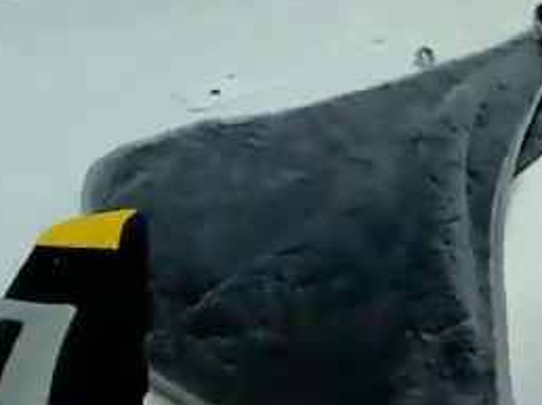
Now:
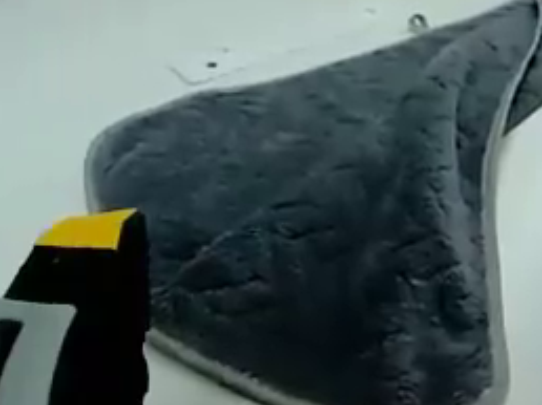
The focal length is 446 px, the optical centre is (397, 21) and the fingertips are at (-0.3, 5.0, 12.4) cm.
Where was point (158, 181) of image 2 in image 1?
[160, 215]
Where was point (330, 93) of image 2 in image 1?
[338, 129]
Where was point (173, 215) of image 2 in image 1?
[176, 253]
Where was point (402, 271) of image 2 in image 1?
[411, 325]
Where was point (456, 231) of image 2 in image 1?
[466, 284]
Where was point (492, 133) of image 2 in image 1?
[501, 179]
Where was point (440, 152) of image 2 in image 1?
[451, 202]
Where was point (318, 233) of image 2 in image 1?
[325, 282]
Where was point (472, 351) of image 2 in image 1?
[480, 403]
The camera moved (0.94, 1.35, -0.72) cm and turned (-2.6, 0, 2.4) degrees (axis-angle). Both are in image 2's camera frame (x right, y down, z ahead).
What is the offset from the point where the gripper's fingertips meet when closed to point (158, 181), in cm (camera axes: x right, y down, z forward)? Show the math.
Match in image 1: (160, 215)
Lens distortion: too large to triangulate
Depth by eye ≈ 22.0 cm
Right of the camera ≈ -13.9 cm
Down from the camera ≈ 9.3 cm
From the fingertips = (right, down, depth) − fingertips = (-13.9, 9.3, 22.0) − (-0.3, 5.0, 12.4) = (-13.6, 4.3, 9.6) cm
Between the fingers? no
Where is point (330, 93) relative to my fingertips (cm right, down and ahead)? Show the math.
Match in image 1: (338, 129)
Lens distortion: too large to triangulate
Depth by eye ≈ 34.3 cm
Right of the camera = (x − centre x) × depth ÷ focal length = (330 − 397) × 34.3 ÷ 446 = -5.2 cm
Down from the camera = (y − centre y) × depth ÷ focal length = (93 − 21) × 34.3 ÷ 446 = 5.5 cm
From the fingertips = (right, down, depth) − fingertips = (-5.2, 5.5, 34.3) − (-0.3, 5.0, 12.4) = (-4.9, 0.5, 21.9) cm
Between the fingers? no
